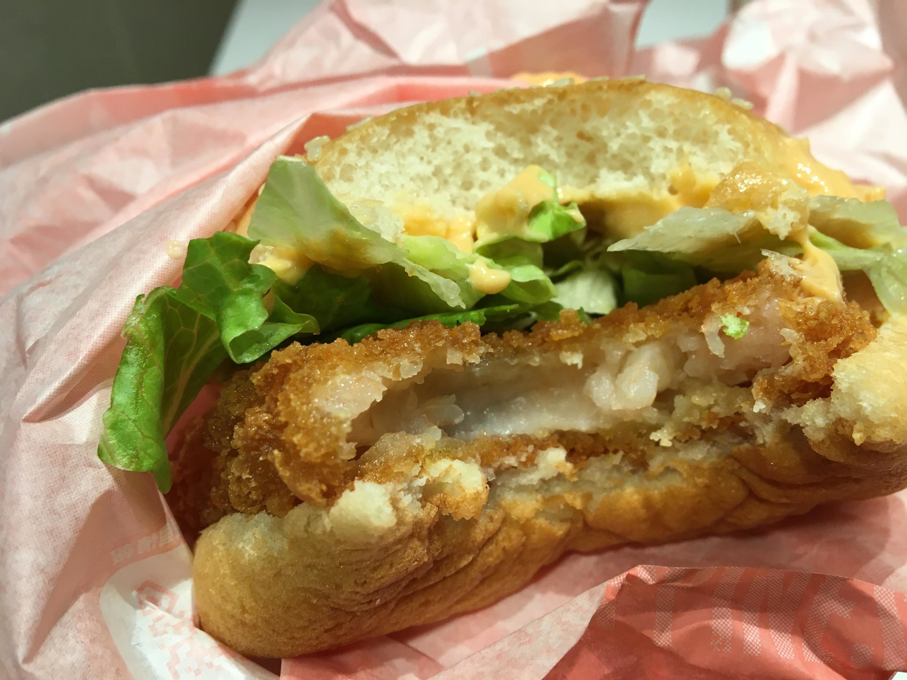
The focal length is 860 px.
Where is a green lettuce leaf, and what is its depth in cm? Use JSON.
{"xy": [189, 346], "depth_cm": 14.1}
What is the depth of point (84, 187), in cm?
19.3
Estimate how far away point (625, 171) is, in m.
0.152
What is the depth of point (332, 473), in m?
0.125
